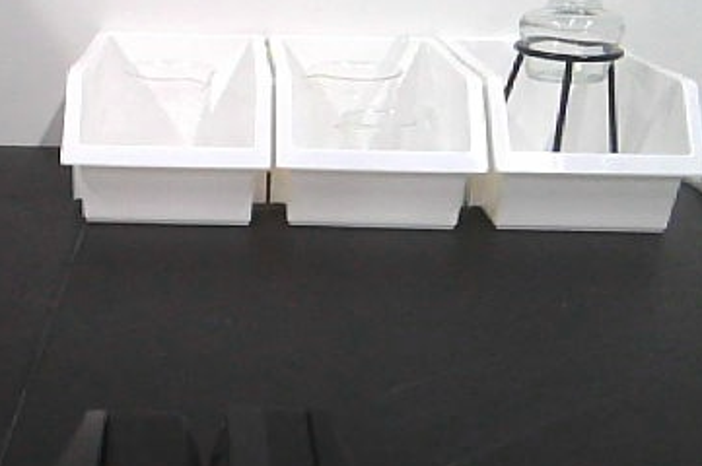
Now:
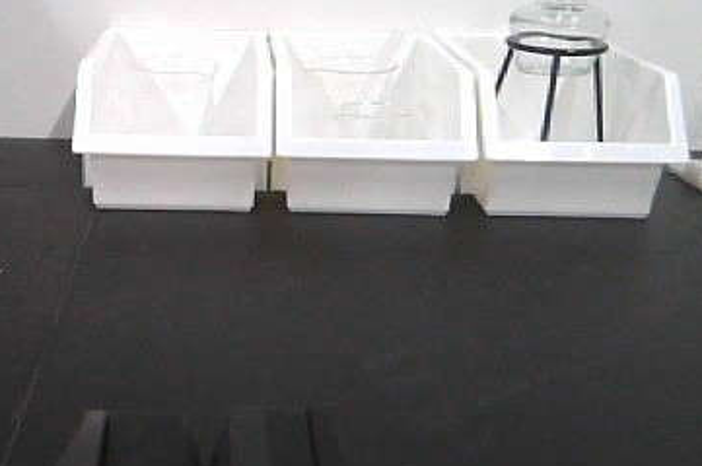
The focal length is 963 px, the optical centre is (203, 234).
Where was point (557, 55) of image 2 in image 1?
[569, 61]
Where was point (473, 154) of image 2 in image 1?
[483, 165]
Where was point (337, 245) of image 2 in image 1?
[340, 262]
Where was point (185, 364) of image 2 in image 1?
[178, 395]
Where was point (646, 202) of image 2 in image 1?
[664, 216]
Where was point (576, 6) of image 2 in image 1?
[589, 10]
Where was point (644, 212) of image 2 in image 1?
[662, 227]
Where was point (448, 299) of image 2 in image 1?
[458, 322]
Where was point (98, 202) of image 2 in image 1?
[88, 216]
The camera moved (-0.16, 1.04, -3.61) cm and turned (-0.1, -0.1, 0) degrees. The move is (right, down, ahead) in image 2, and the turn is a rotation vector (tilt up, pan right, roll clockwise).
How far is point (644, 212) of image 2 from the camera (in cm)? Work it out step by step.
Match in image 1: (662, 227)
Lens distortion: small
Corrected for the turn = (662, 227) rotated by (0.1, 0.1, 0) degrees = (664, 225)
Shift in x = 664 − 644 = 20 px
Pixels from centre = 664 − 203 = 461 px
Depth = (focal length × move right − pixels from centre × move ahead) / shift = (963 × (-0.16) − 461 × (-3.61)) / 20 = (-154.08 − (-1664.21)) / 20 = 1510.13 / 20 = 75.5 cm
